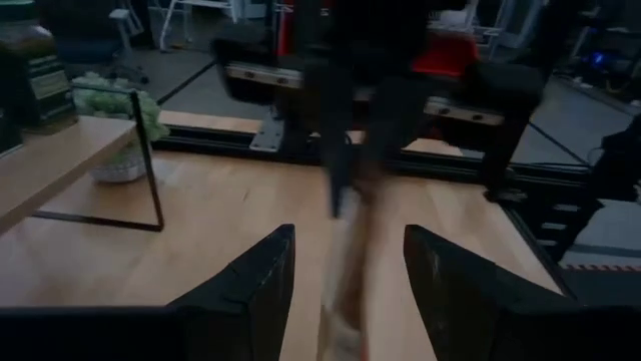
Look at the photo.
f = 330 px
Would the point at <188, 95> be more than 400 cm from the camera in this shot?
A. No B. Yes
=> A. No
